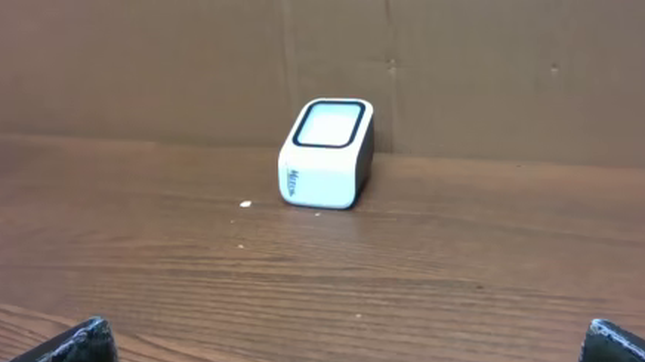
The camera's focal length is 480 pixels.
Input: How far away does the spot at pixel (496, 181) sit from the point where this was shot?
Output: about 22.1 inches
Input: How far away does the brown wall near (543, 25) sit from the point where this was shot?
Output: about 21.1 inches
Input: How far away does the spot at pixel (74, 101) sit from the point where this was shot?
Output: about 33.2 inches
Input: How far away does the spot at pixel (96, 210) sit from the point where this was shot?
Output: about 23.2 inches
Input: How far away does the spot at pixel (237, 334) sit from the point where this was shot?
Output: about 14.7 inches
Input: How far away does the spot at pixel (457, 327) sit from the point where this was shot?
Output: about 14.0 inches
